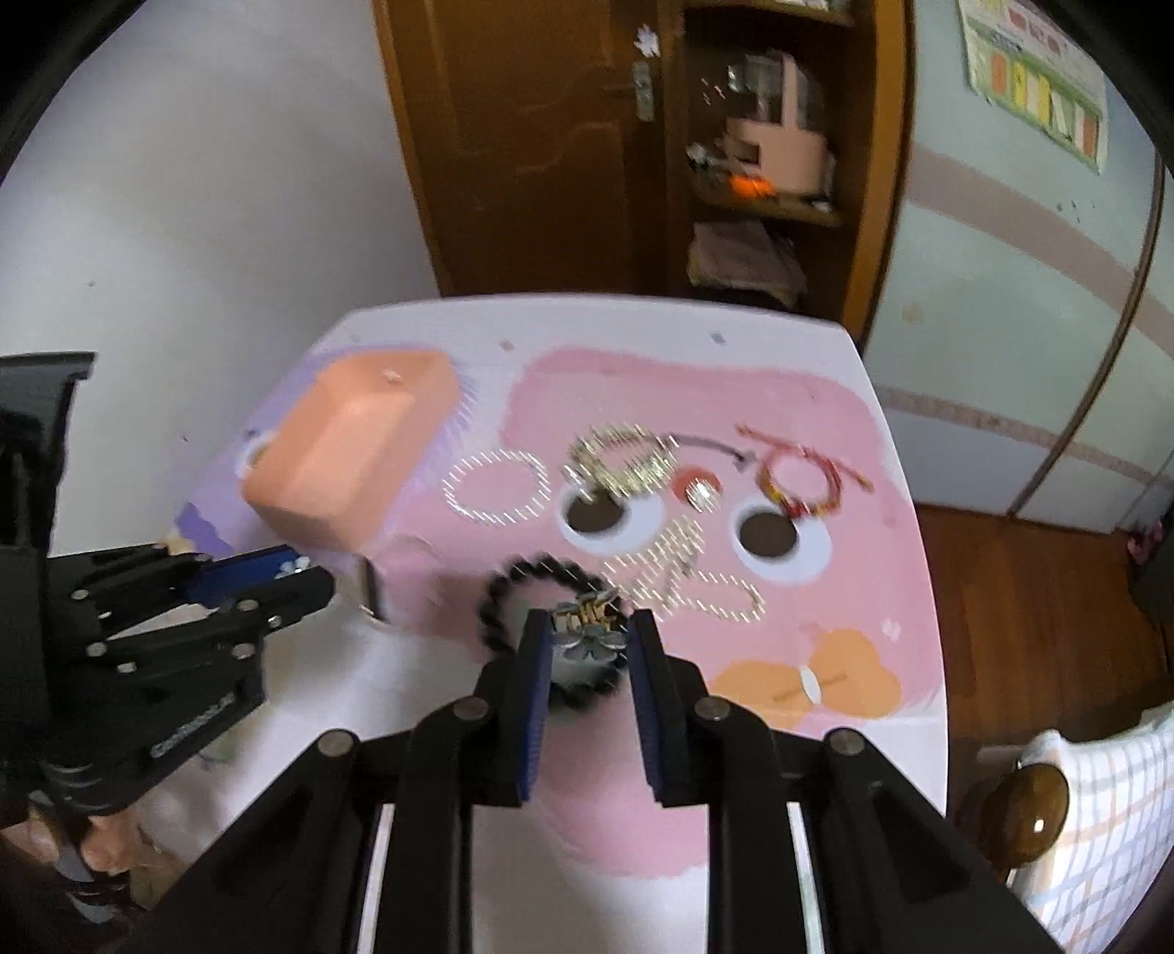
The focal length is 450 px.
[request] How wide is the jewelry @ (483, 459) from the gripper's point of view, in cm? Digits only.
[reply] 7.6
